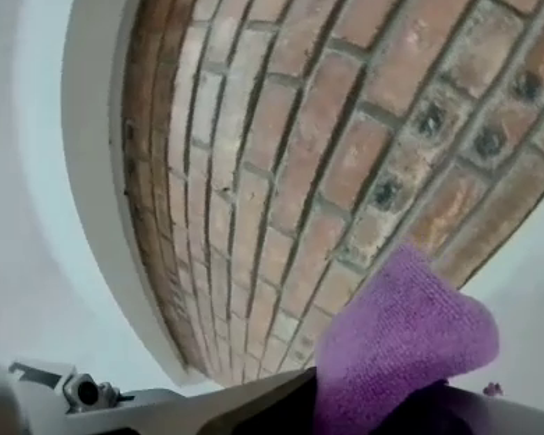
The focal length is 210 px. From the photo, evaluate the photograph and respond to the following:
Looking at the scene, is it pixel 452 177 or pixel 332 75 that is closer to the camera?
pixel 452 177

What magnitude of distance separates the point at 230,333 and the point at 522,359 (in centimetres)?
66.2

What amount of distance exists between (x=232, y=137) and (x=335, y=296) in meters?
0.29

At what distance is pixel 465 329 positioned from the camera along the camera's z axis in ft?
0.12

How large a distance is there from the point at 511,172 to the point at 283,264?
1.117ft

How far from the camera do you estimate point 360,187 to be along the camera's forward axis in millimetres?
237

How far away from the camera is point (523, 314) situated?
0.08 m

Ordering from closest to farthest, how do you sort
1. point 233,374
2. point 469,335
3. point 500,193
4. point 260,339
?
point 469,335
point 500,193
point 260,339
point 233,374

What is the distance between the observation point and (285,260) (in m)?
0.34

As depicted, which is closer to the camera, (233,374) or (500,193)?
(500,193)

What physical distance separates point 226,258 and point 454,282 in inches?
15.83

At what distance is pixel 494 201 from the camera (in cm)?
14.8

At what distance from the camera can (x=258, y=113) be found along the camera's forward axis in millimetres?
280

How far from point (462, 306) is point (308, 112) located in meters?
0.25

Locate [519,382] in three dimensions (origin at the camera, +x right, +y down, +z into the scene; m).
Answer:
(0.184, 0.121, 0.053)

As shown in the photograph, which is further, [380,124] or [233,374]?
[233,374]

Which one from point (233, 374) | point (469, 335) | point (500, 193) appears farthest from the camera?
point (233, 374)

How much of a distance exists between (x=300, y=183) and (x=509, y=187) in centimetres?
25.0

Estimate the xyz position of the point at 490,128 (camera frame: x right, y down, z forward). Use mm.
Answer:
(202, -105, 136)

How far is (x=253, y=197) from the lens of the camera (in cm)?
33.3

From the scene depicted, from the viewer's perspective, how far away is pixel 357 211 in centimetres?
24.8

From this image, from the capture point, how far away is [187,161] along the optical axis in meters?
0.39

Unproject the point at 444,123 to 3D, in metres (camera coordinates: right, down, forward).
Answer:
(0.162, -0.107, 0.164)
